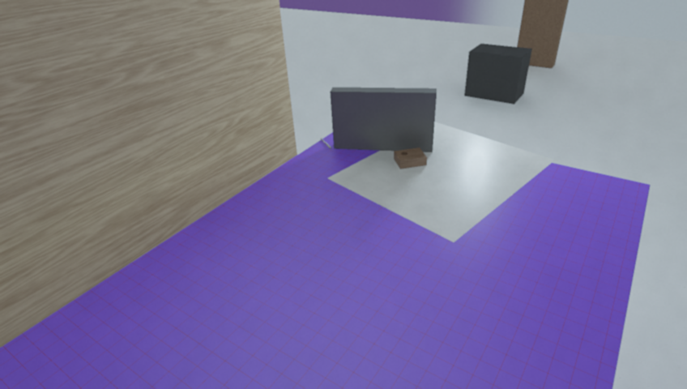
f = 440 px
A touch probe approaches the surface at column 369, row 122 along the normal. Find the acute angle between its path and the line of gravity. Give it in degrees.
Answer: 90
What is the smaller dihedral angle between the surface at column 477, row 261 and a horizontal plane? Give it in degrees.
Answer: 0
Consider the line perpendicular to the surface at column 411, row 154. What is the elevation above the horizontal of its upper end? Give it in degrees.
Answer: 89
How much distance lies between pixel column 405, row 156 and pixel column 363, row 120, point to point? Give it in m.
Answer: 0.139
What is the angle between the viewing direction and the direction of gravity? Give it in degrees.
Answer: 57
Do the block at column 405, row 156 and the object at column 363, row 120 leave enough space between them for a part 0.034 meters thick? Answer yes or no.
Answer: No
